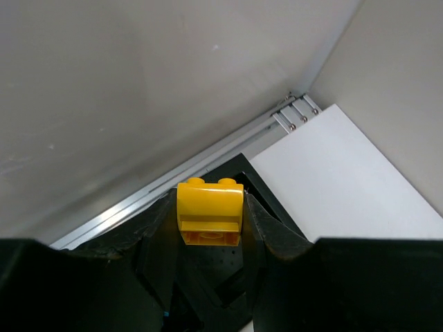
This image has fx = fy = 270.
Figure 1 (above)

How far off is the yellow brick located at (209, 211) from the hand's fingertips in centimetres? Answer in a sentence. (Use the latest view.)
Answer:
Measured at the fingertips, my distance to the yellow brick located at (209, 211) is 1.8 centimetres.
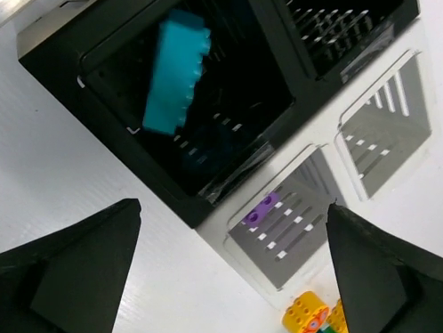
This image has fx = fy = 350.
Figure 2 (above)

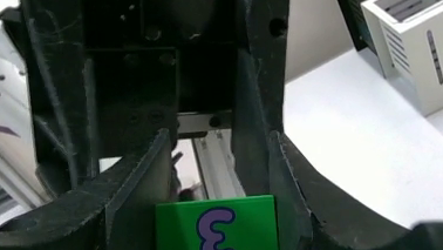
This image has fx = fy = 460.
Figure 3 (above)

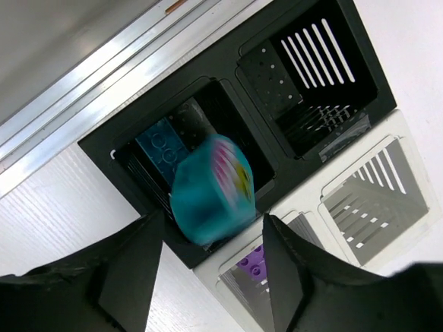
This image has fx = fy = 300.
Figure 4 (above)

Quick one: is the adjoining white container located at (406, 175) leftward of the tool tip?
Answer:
No.
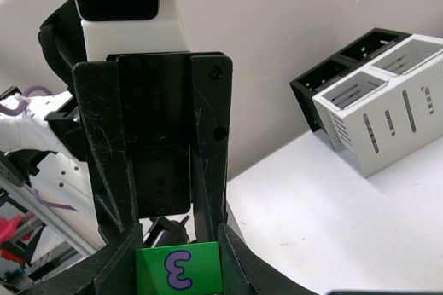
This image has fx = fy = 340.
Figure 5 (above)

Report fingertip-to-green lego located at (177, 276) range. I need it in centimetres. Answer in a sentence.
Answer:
Right now, the green lego located at (177, 276) is 2.6 centimetres from the gripper tips.
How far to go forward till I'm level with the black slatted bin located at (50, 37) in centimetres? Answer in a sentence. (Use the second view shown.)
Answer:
The forward distance from the fingertips along the tool axis to the black slatted bin located at (50, 37) is 2.8 centimetres.
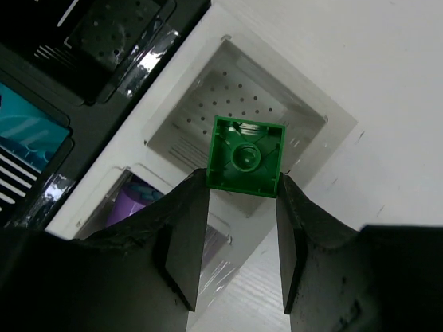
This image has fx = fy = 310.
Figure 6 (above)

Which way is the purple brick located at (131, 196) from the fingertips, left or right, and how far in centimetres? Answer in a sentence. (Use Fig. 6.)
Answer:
The off-center distance of the purple brick located at (131, 196) from the gripper centerline is 8.2 centimetres to the left.
